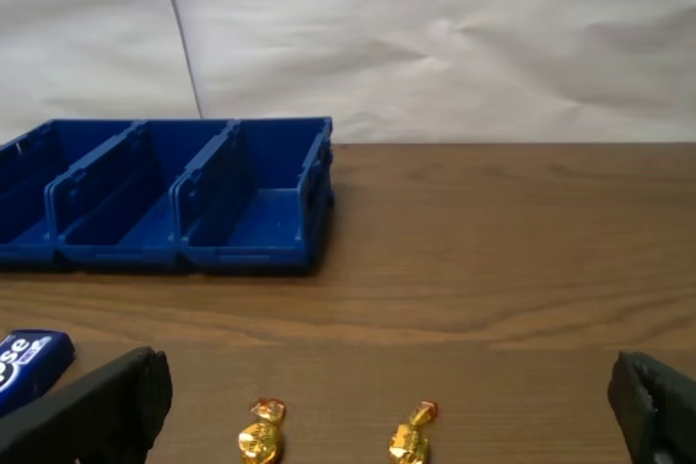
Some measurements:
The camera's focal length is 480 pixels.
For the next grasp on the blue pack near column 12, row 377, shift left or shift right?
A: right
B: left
B
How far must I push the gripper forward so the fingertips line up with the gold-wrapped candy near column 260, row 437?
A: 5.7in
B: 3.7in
B
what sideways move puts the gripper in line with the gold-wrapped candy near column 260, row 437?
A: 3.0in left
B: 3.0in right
A
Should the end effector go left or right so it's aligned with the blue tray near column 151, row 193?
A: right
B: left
B
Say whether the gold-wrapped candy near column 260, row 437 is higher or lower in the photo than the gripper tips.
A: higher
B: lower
B
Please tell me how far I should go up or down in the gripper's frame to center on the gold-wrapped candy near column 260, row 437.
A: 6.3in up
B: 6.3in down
B
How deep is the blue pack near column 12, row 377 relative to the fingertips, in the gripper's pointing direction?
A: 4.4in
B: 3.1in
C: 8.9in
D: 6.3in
A
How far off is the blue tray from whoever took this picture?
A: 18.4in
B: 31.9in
A
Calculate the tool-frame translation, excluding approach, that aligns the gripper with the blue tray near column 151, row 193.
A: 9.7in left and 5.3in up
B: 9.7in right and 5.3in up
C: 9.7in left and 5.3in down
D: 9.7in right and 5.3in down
C
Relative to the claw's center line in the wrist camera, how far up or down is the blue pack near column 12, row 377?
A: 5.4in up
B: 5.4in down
B
